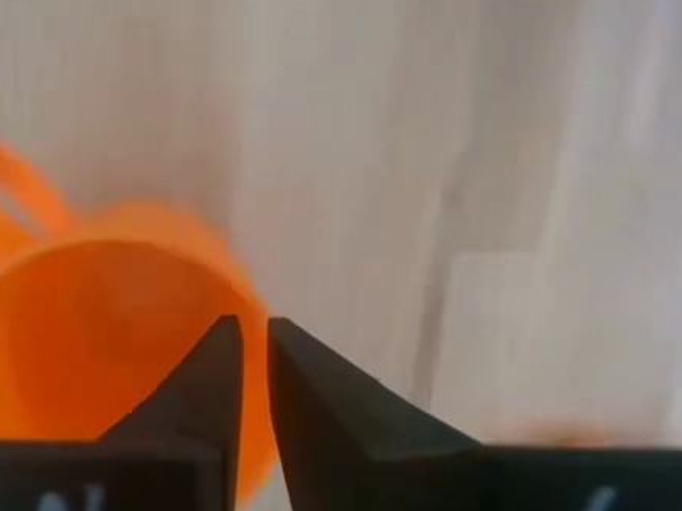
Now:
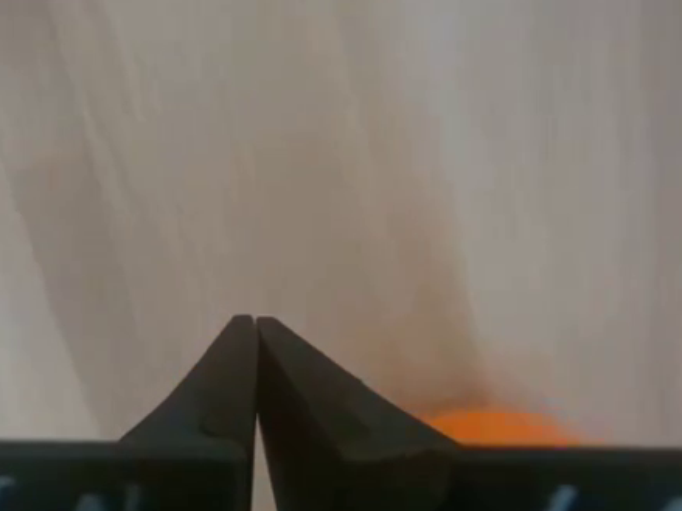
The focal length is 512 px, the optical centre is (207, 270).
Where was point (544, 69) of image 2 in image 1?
[330, 35]
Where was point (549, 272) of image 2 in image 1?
[296, 192]
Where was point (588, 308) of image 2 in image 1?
[315, 228]
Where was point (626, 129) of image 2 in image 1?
[371, 101]
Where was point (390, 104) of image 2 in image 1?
[216, 21]
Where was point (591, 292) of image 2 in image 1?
[320, 216]
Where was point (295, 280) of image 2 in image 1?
[105, 142]
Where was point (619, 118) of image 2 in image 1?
[368, 91]
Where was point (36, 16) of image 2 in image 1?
out of view
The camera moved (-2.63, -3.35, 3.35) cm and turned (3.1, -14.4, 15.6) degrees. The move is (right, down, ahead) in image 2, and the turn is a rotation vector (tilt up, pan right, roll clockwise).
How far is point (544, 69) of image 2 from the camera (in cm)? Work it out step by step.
Match in image 1: (330, 35)
Lens distortion: small
Without the rotation = (330, 35) rotated by (-3.1, 14.4, -15.6) degrees = (400, 7)
Parallax in x = 400 - 544 = -144 px
Pixels from centre = 400 - 207 = 193 px
Depth = (focal length * move right - pixels from centre * move ahead) / parallax = (512 * (-2.63) - 193 * 3.35) / (-144) = (-1346.56 - 646.55) / (-144) = -1993.11 / (-144) = 13.8 cm
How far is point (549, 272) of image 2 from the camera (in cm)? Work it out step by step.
Match in image 1: (296, 192)
Lens distortion: small
Without the rotation = (296, 192) rotated by (-3.1, 14.4, -15.6) degrees = (412, 175)
Parallax in x = 412 - 549 = -137 px
Pixels from centre = 412 - 207 = 205 px
Depth = (focal length * move right - pixels from centre * move ahead) / parallax = (512 * (-2.63) - 205 * 3.35) / (-137) = (-1346.56 - 686.75) / (-137) = -2033.31 / (-137) = 14.8 cm
